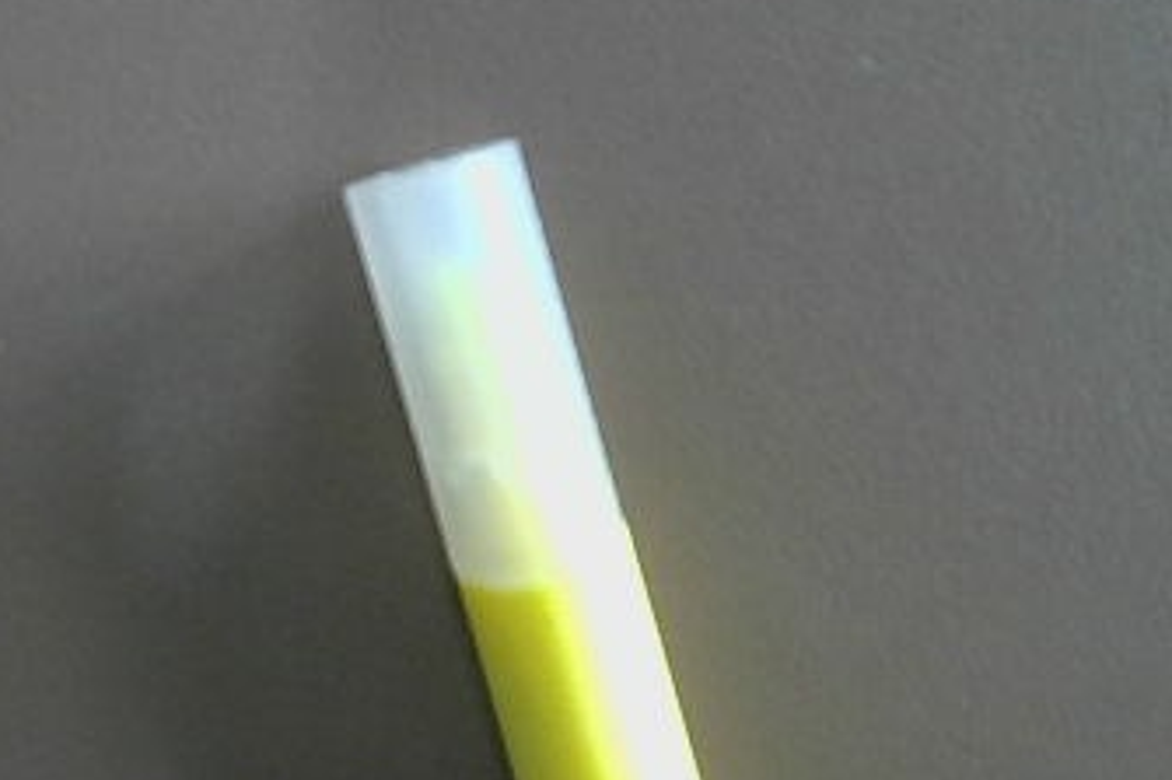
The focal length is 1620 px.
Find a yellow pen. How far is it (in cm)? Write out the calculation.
Pixel: (453, 250)
Opposite edges: (473, 634), (641, 585)
Size in the image = √((641 − 473)² + (634 − 585)²) = 175 px
Real size ≈ 1.5 cm
Depth = focal length × real size ÷ size in the image = 1620 × 1.5 ÷ 175 = 13.9 cm
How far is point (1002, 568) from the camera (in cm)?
14.7
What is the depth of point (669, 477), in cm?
14.6
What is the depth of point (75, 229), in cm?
14.5
